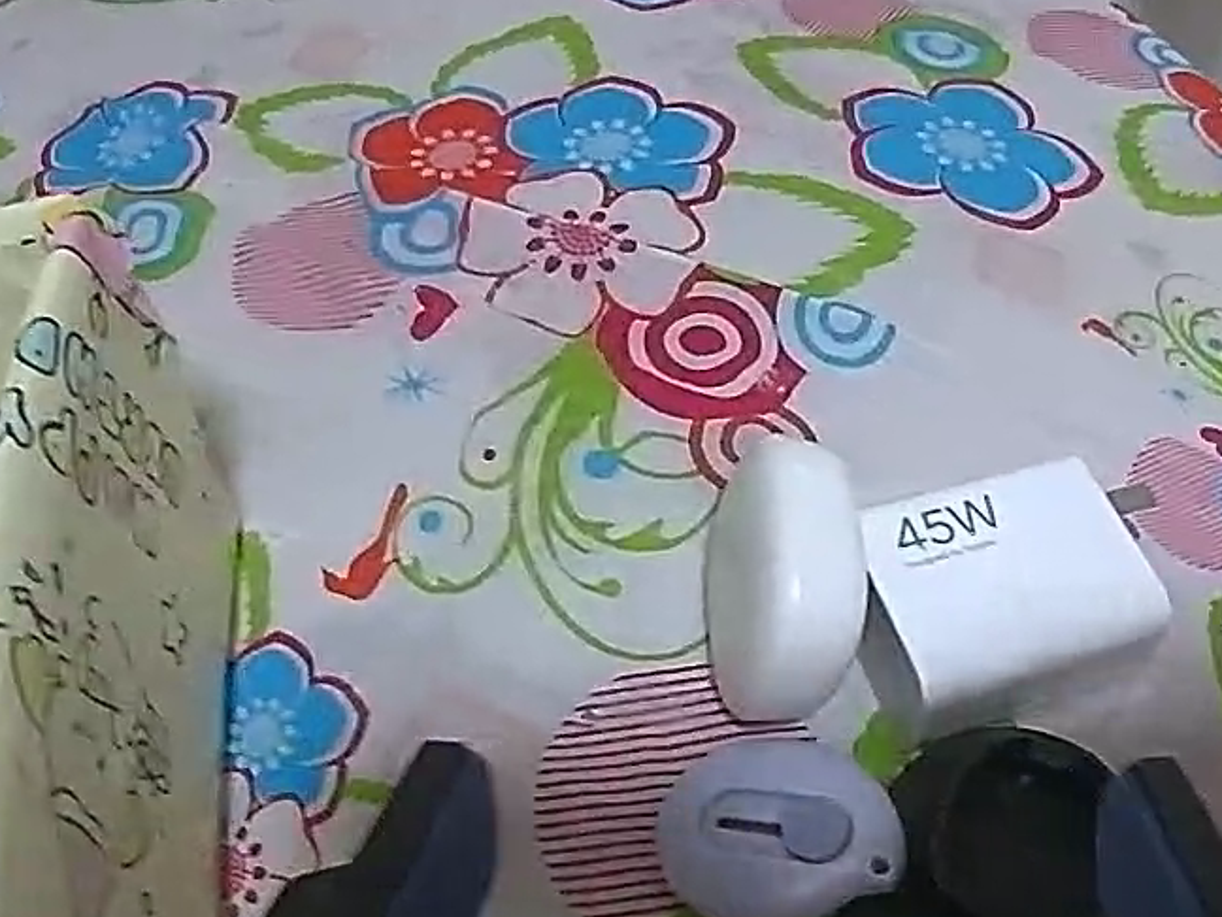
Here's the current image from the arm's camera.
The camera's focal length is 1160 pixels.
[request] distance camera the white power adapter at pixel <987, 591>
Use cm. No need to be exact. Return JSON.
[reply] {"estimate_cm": 22}
